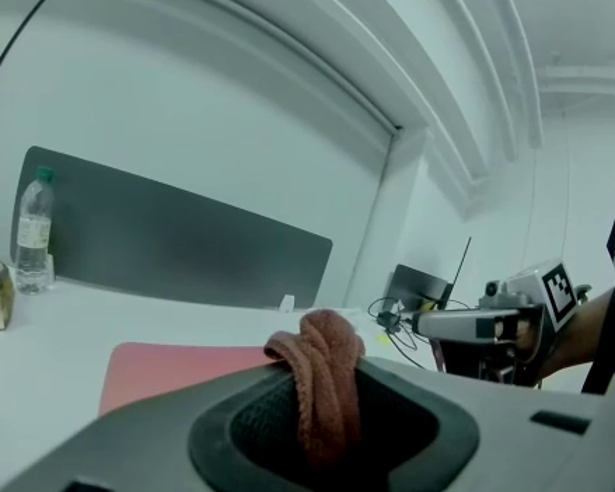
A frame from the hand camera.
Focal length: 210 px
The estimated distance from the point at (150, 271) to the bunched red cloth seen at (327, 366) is 18.6in.
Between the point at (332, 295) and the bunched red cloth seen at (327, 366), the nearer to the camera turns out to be the bunched red cloth seen at (327, 366).
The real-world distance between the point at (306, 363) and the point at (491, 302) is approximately 9.4in.
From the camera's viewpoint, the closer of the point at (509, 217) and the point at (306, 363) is the point at (306, 363).
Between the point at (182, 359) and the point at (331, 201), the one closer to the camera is the point at (182, 359).
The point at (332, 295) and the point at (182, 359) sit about 34.5in from each other.
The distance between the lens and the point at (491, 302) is 7.5in.
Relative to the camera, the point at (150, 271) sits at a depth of 16.0in.
